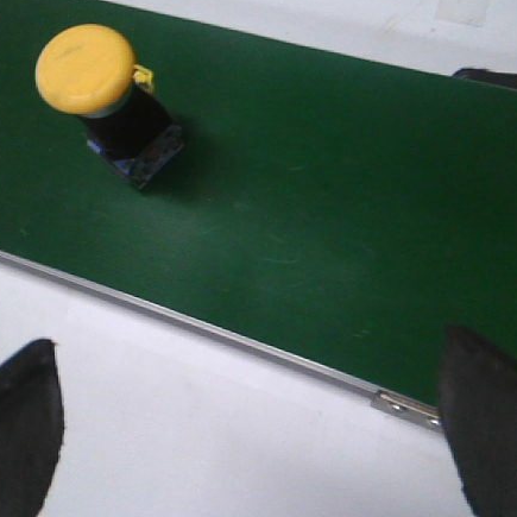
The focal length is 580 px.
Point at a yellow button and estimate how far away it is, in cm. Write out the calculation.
Position in the image: (86, 65)
Opposite edges: (36, 68), (133, 68)
Size in the image = 133 − 36 = 97 px
True size ≈ 3.5 cm
Distance = focal length × true size ÷ size in the image = 580 × 3.5 ÷ 97 = 20.9 cm
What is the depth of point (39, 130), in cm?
29.7
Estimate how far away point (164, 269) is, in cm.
26.3
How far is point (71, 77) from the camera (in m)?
0.21
